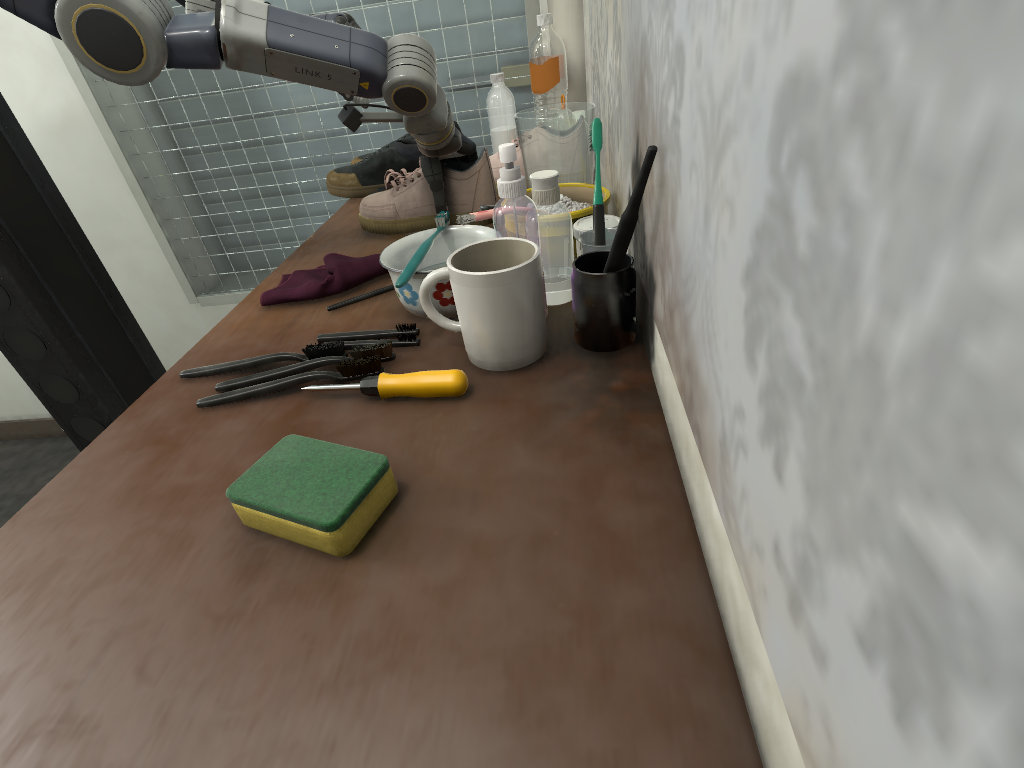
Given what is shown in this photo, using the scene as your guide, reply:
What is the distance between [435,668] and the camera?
0.881 feet

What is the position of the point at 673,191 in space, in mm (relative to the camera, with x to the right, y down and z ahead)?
(99, -118, 322)

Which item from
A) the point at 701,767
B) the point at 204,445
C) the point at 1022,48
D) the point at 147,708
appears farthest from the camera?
the point at 204,445

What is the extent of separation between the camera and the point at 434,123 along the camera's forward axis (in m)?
0.687

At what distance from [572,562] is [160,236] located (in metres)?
1.561

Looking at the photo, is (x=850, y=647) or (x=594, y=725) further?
(x=594, y=725)

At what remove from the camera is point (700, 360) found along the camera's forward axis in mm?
283

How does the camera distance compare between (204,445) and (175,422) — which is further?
(175,422)

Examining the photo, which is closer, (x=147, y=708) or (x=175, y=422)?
(x=147, y=708)

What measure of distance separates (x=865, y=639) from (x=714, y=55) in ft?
0.726

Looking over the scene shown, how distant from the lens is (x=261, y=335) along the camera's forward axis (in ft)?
2.006

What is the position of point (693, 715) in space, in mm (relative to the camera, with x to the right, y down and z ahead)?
(81, 149, 237)

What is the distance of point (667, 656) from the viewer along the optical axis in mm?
259

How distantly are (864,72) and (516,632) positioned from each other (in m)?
0.269

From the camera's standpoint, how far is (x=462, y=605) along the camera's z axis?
0.970ft

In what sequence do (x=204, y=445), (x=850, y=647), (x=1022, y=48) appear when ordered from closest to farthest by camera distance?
(x=1022, y=48) → (x=850, y=647) → (x=204, y=445)

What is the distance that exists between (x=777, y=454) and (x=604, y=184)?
0.746 m

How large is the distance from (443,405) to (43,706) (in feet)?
0.980

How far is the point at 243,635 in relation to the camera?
0.976ft

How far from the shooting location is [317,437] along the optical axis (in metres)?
0.439

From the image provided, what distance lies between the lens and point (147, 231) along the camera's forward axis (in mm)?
1413

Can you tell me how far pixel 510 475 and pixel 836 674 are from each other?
0.245 m

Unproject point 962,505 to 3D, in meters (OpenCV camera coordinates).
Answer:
(0.081, 0.022, 0.095)
